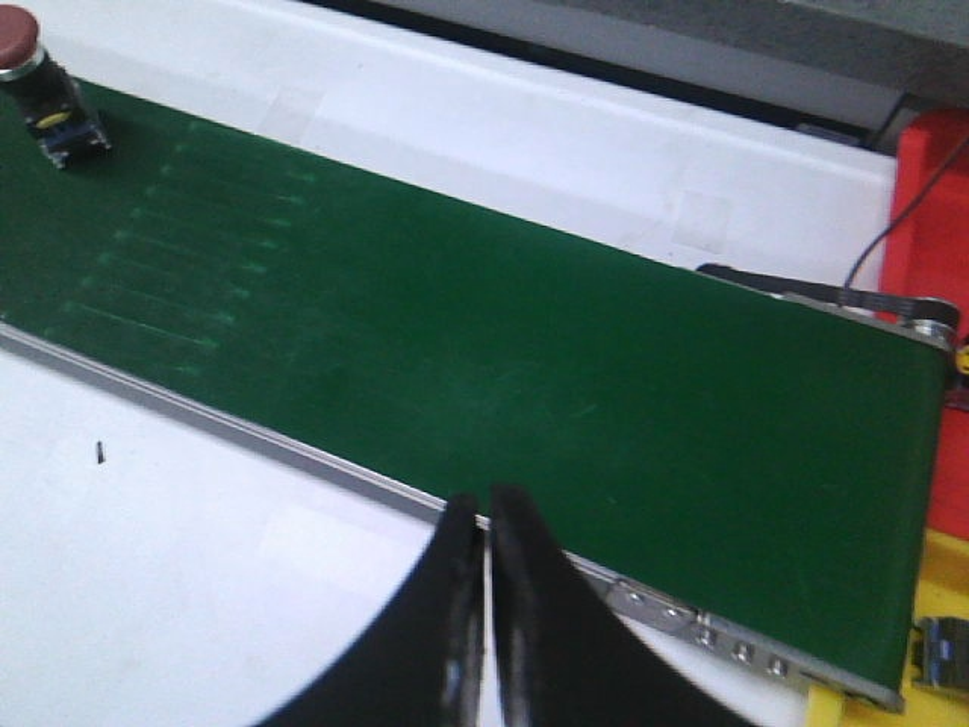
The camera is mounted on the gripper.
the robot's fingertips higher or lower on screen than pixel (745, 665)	higher
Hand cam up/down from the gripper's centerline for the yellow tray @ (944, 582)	down
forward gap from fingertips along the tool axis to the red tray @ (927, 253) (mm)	330
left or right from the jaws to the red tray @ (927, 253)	right
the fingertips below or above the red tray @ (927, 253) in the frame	below
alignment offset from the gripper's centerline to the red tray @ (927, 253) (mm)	253 to the right, 32 down
